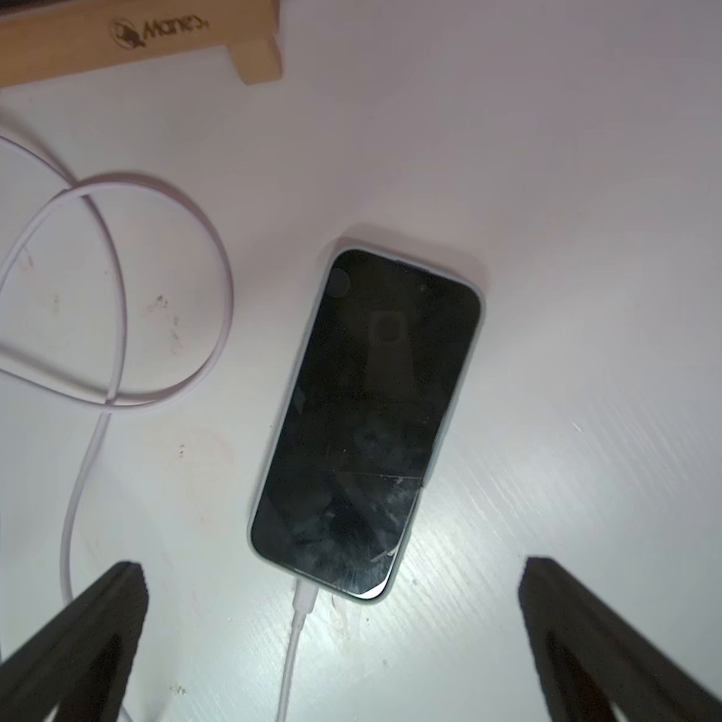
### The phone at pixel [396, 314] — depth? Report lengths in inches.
Roughly 7.3 in

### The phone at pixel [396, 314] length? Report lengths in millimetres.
Roughly 148 mm

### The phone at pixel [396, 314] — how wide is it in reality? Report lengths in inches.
Roughly 2.9 in

